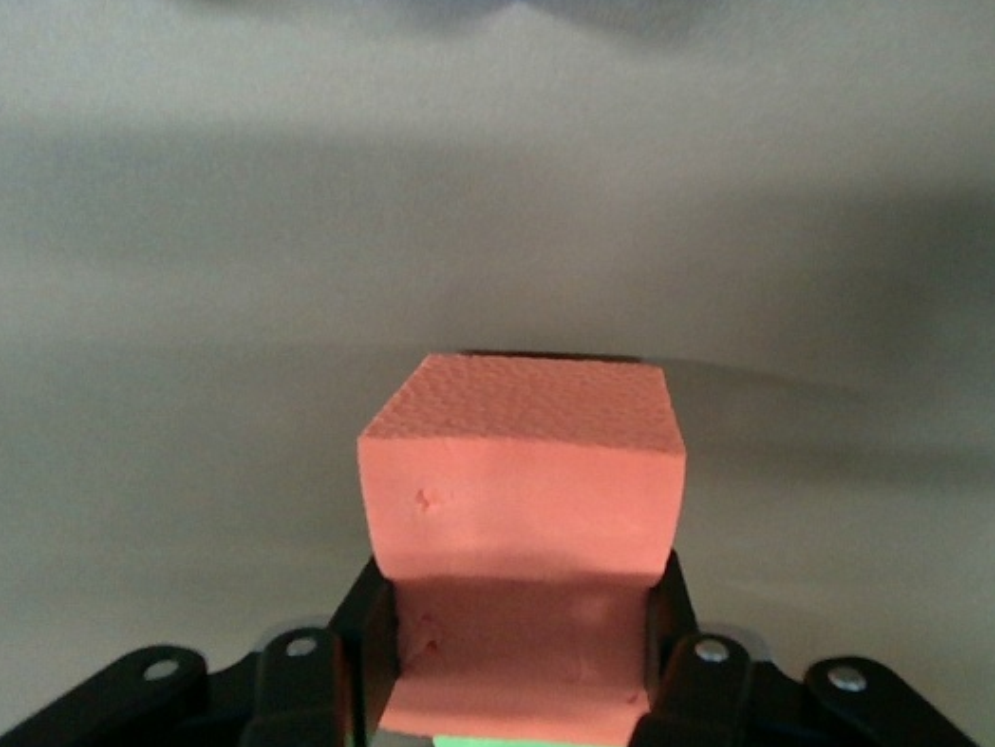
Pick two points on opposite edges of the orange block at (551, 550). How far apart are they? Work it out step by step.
True span ≈ 5.3 cm
Endpoints: (373, 542), (667, 556)
Span in the image = sqrt((667 - 373)^2 + (556 - 542)^2) = 294 px
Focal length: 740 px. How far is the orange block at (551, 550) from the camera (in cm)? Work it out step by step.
Depth = focal length * true span / span in the image = 740 * 5.3 / 294 = 13.3 cm
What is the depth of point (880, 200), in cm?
18.3
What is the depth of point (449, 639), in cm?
13.9
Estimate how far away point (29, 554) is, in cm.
22.0
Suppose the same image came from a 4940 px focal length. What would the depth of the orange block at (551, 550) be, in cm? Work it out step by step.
Depth = focal length * true span / span in the image = 4940 * 5.3 / 294 = 89.1 cm
